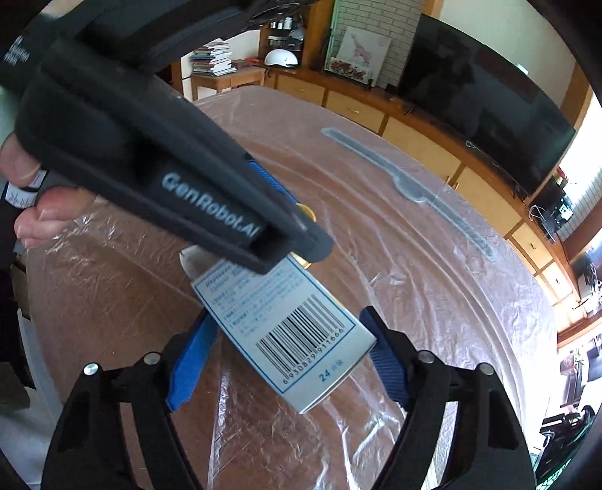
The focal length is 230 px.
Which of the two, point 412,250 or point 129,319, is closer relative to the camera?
point 129,319

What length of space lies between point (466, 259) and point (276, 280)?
206 mm

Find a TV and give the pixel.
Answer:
[482,98]

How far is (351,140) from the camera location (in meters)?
0.266

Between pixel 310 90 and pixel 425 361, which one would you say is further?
pixel 310 90

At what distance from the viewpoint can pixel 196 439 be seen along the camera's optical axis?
9.2cm

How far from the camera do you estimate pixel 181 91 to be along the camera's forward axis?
138.1 centimetres

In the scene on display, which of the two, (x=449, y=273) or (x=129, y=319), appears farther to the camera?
(x=449, y=273)

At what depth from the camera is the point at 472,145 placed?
3.803 feet

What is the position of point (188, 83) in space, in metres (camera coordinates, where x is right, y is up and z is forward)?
(-0.812, 1.363, 1.347)

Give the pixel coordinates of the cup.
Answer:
[308, 210]

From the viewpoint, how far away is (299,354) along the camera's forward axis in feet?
0.282

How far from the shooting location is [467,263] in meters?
0.185

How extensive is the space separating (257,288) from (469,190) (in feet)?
5.299

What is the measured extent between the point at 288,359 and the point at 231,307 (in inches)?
1.25

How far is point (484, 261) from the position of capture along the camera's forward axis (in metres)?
0.191

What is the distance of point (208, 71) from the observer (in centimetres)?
120.8

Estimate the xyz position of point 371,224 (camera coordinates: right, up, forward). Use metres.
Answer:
(0.070, 0.026, 0.190)

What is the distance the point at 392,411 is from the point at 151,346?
0.157 meters
